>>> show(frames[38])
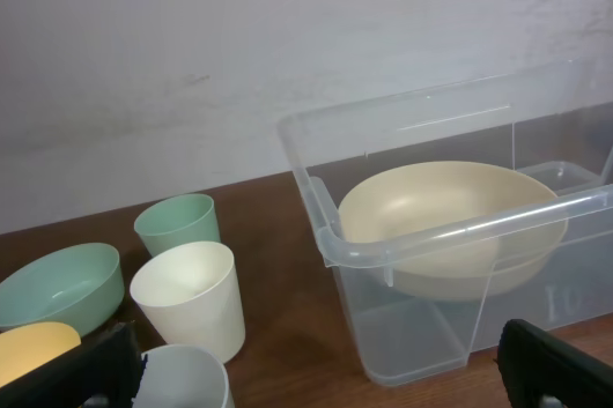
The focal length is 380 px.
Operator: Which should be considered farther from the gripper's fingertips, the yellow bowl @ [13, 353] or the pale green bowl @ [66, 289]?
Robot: The pale green bowl
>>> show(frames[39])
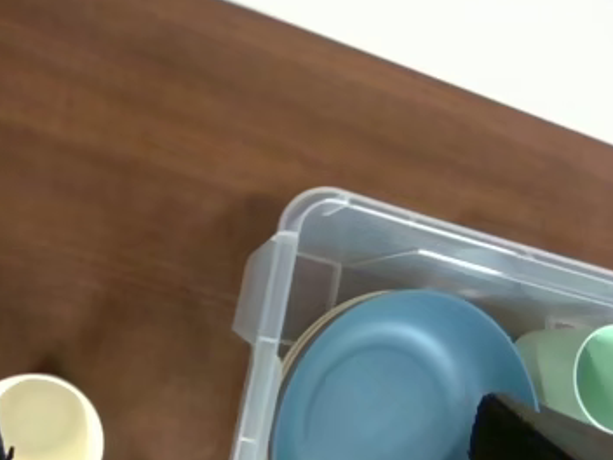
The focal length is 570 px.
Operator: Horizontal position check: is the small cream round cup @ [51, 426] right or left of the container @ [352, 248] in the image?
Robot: Left
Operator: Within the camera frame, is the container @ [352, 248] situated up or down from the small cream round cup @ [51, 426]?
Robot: Up
